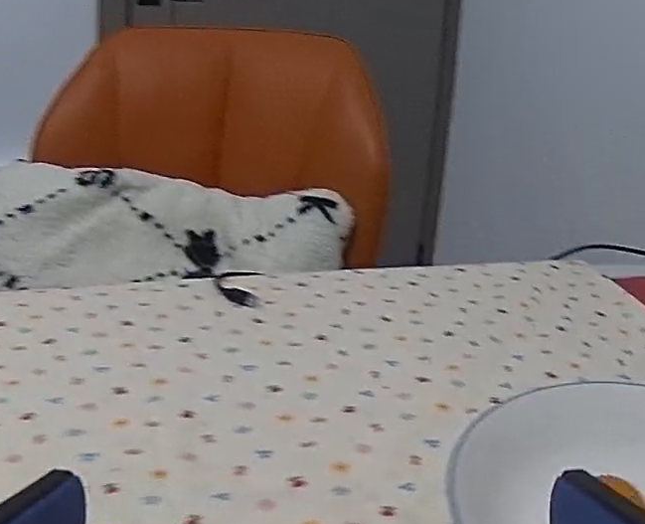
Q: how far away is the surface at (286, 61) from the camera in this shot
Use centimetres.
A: 97.9 centimeters
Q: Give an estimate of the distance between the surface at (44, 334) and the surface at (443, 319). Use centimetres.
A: 27.8 centimeters
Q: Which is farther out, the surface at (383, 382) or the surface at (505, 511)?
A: the surface at (383, 382)
